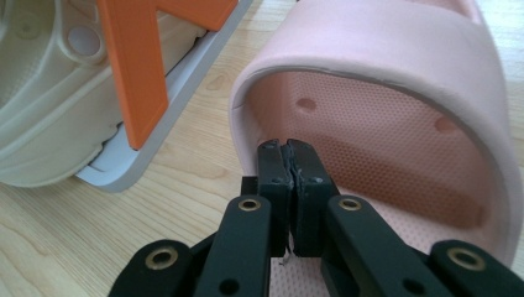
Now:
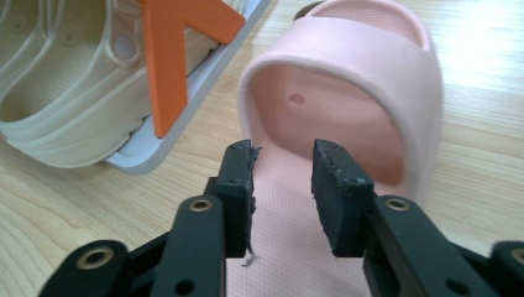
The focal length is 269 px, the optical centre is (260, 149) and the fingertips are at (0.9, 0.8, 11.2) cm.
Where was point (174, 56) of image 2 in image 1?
[146, 50]
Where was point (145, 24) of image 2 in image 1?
[102, 12]
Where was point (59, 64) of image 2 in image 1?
[16, 62]
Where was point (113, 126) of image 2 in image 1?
[80, 136]
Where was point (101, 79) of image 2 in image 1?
[59, 82]
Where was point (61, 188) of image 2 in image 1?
[30, 206]
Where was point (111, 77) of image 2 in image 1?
[72, 78]
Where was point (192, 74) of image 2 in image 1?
[175, 69]
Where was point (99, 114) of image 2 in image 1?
[61, 122]
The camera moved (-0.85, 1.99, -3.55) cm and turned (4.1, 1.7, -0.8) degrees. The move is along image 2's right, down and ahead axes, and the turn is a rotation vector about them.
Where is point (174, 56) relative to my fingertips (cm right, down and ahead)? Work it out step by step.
In image 1: (146, 50)
Lens distortion: small
Corrected for the turn = (146, 50) rotated by (-4.1, -1.7, 0.8) degrees = (141, 69)
Disparity in x = 141 - 174 = -33 px
Pixels from centre = 141 - 260 = -119 px
Depth = (focal length × move right - pixels from centre × move ahead) / disparity = (269 × (-0.85) - (-119) × (-3.55)) / (-33) = (-228.65 - 422.45) / (-33) = -651.1 / (-33) = 19.7 cm
Right of the camera = (x - centre x) × depth / focal length = (174 - 260) × 19.7 / 269 = -6.3 cm
Down from the camera = (y - centre y) × depth / focal length = (56 - 149) × 19.7 / 269 = -6.8 cm
Offset = (right, down, depth) - fingertips = (-6.3, -6.8, 19.7) - (0.9, 0.8, 11.2) = (-7.2, -7.6, 8.5) cm
Between the fingers? no
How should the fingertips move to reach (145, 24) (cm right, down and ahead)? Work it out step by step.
In image 1: (102, 12)
Lens distortion: small
Corrected for the turn = (102, 12) rotated by (-4.1, -1.7, 0.8) degrees = (98, 31)
Disparity in x = 98 - 145 = -47 px
Pixels from centre = 98 - 260 = -162 px
Depth = (focal length × move right - pixels from centre × move ahead) / disparity = (269 × (-0.85) - (-162) × (-3.55)) / (-47) = (-228.65 - 575.1) / (-47) = -803.75 / (-47) = 17.1 cm
Right of the camera = (x - centre x) × depth / focal length = (145 - 260) × 17.1 / 269 = -7.3 cm
Down from the camera = (y - centre y) × depth / focal length = (24 - 149) × 17.1 / 269 = -7.9 cm
Offset = (right, down, depth) - fingertips = (-7.3, -7.9, 17.1) - (0.9, 0.8, 11.2) = (-8.2, -8.7, 5.9) cm
Between the fingers? no
